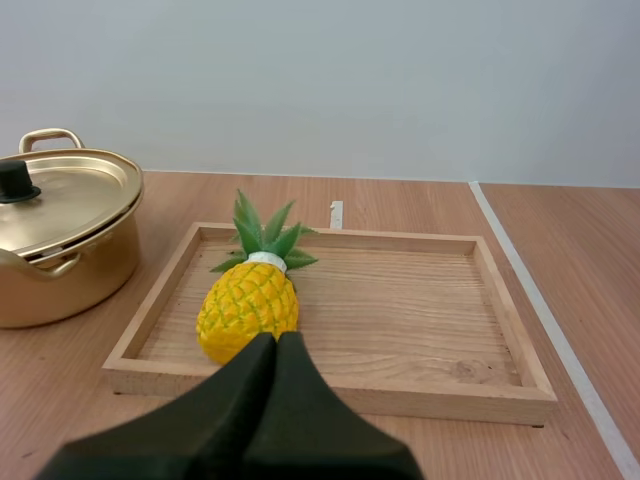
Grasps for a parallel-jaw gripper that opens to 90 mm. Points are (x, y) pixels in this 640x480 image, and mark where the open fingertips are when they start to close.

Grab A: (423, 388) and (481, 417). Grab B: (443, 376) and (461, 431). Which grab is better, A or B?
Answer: B

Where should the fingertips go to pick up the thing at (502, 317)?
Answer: [[481, 311], [523, 313]]

